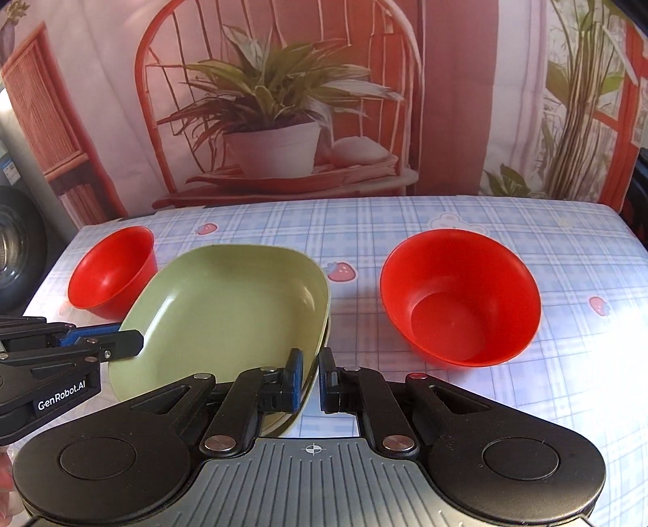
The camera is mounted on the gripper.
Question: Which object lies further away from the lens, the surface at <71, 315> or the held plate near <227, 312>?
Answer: The surface at <71, 315>.

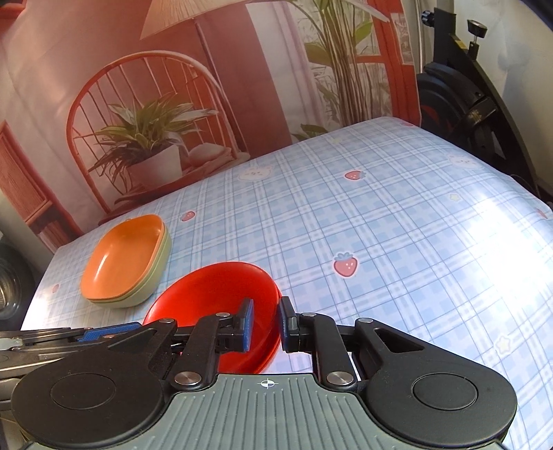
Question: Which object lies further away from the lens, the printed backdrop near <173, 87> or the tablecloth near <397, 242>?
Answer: The printed backdrop.

